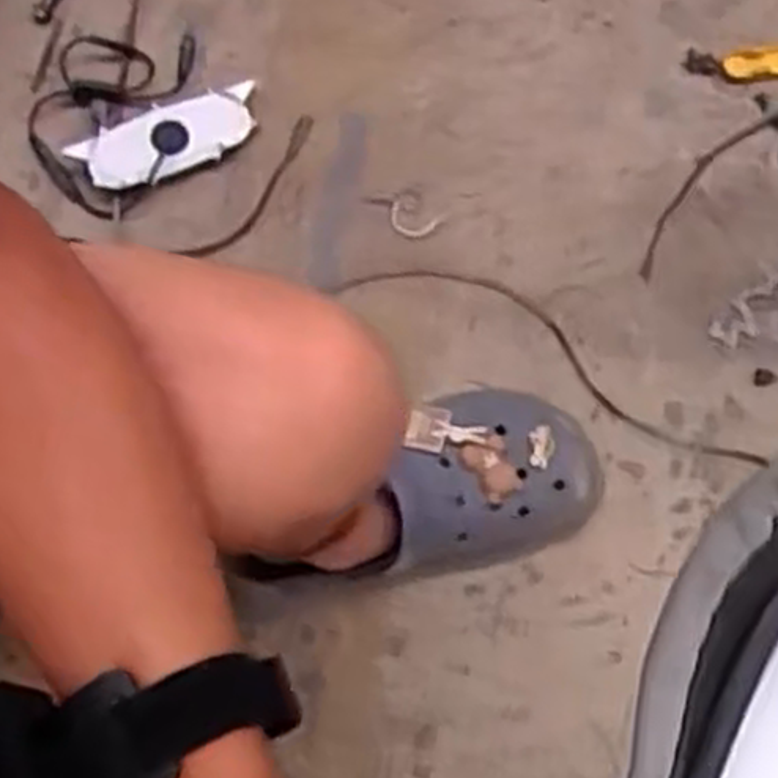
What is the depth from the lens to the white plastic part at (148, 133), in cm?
92.9
